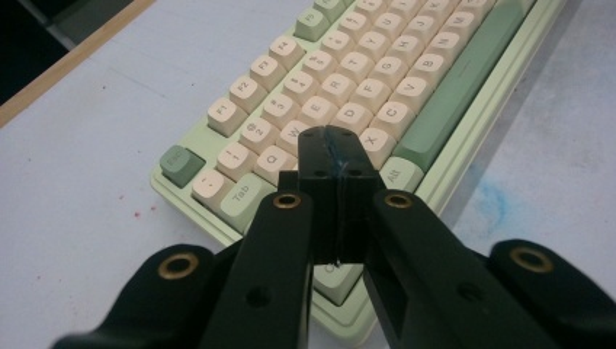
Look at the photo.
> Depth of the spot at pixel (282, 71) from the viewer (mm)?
around 191 millimeters
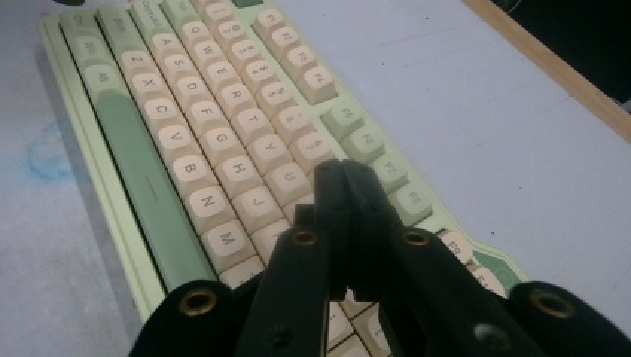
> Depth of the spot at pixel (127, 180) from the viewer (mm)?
around 138 millimeters
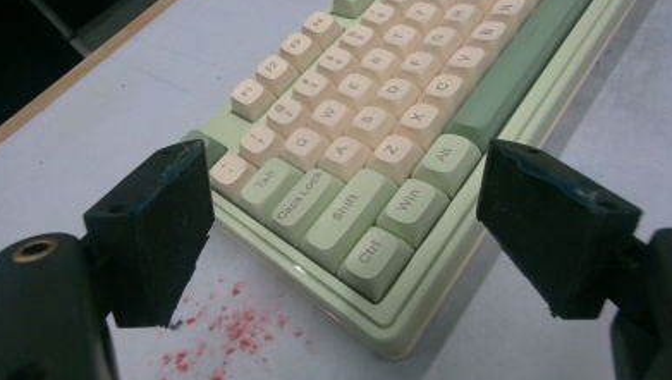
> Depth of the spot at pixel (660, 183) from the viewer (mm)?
around 139 millimeters
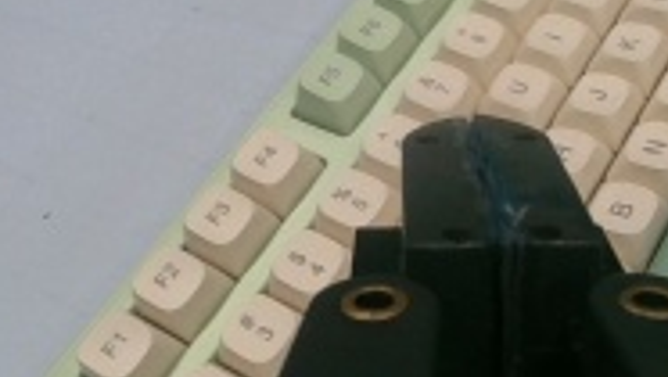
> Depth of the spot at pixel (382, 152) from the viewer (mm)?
around 191 millimeters
